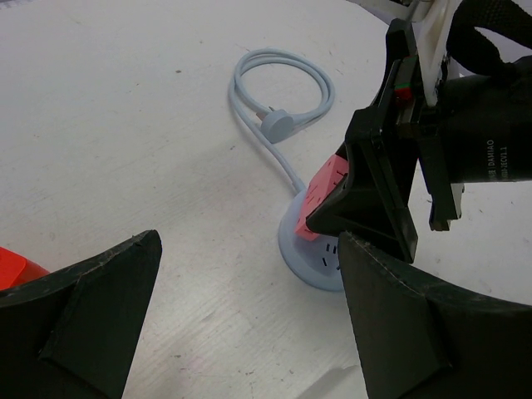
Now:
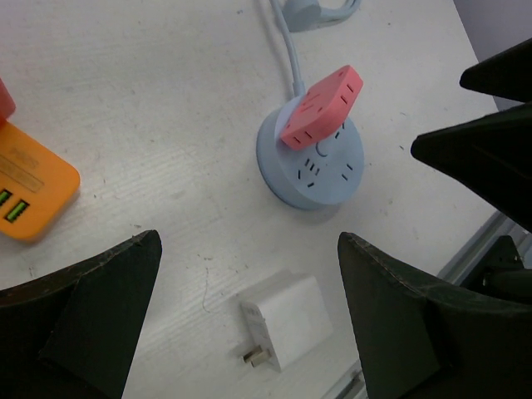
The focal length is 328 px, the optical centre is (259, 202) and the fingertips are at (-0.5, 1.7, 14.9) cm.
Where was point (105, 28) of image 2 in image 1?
[130, 201]
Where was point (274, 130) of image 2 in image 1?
[287, 229]
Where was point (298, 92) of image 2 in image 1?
[298, 189]
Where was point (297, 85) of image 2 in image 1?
[295, 183]
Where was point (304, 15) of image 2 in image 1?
[280, 127]
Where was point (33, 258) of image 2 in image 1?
out of view
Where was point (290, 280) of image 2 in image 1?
[340, 377]
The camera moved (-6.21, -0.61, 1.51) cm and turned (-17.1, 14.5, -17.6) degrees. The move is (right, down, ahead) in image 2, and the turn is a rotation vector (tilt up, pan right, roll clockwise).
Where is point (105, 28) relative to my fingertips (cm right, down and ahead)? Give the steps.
In image 1: (130, 201)
Lens distortion: small
Without the rotation = (130, 201) rotated by (17.1, -14.5, 17.6) degrees = (33, 29)
Parallax in x = 33 - 105 = -72 px
Pixels from centre = 33 - 259 = -226 px
Depth = (focal length * move right - pixels from centre * move ahead) / parallax = (328 * (-6.21) - (-226) * 1.51) / (-72) = (-2036.88 - (-341.26)) / (-72) = -1695.62 / (-72) = 23.6 cm
Right of the camera ~ -11.2 cm
Down from the camera ~ -12.7 cm
Offset = (right, down, depth) - fingertips = (-11.2, -12.7, 23.6) - (-0.5, 1.7, 14.9) = (-10.7, -14.4, 8.7) cm
Between the fingers? no
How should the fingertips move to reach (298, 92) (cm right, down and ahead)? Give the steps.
In image 1: (298, 189)
Lens distortion: small
Without the rotation = (298, 189) rotated by (17.1, -14.5, 17.6) degrees = (233, 88)
Parallax in x = 233 - 298 = -65 px
Pixels from centre = 233 - 259 = -26 px
Depth = (focal length * move right - pixels from centre * move ahead) / parallax = (328 * (-6.21) - (-26) * 1.51) / (-65) = (-2036.88 - (-39.26)) / (-65) = -1997.62 / (-65) = 30.7 cm
Right of the camera = (x - centre x) * depth / focal length = (298 - 259) * 30.7 / 328 = 3.7 cm
Down from the camera = (y - centre y) * depth / focal length = (92 - 202) * 30.7 / 328 = -10.3 cm
Offset = (right, down, depth) - fingertips = (3.7, -10.3, 30.7) - (-0.5, 1.7, 14.9) = (4.2, -12.0, 15.8) cm
Between the fingers? no
